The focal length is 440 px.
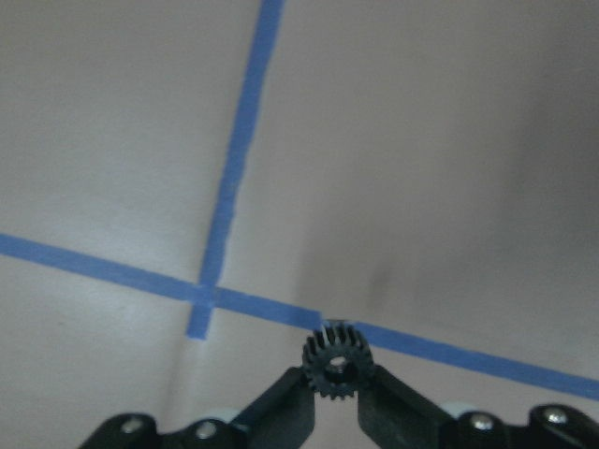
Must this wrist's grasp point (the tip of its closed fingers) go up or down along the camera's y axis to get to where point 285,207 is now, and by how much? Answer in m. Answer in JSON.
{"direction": "up", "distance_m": 0.066}

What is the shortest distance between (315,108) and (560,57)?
109mm

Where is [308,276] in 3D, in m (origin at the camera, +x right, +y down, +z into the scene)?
(0.003, 0.024, 0.201)

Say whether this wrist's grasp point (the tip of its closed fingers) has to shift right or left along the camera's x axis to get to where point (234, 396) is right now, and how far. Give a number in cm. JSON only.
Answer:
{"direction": "left", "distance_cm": 4.4}

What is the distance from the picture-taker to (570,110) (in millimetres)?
192

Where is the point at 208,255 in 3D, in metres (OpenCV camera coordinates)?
(-0.043, 0.014, 0.200)

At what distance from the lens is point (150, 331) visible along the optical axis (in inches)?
8.03

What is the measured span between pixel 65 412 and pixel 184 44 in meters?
0.181

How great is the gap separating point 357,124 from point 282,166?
1.51 inches

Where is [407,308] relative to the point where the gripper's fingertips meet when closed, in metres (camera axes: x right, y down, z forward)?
(0.038, -0.019, 0.042)

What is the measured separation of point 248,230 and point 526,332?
0.454 feet

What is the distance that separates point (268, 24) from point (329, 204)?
0.083m

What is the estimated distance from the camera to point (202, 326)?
0.668ft

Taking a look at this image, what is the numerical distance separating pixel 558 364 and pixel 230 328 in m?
0.156

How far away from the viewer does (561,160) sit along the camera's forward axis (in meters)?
0.195

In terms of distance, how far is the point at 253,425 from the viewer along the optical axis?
4.06 inches

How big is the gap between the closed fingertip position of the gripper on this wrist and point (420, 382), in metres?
0.067

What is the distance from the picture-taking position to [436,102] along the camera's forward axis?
192 millimetres

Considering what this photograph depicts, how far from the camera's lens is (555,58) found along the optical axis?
190 millimetres

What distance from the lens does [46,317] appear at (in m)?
0.203

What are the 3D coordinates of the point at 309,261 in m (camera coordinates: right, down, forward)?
(0.004, 0.017, 0.200)

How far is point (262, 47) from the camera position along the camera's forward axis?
0.622ft
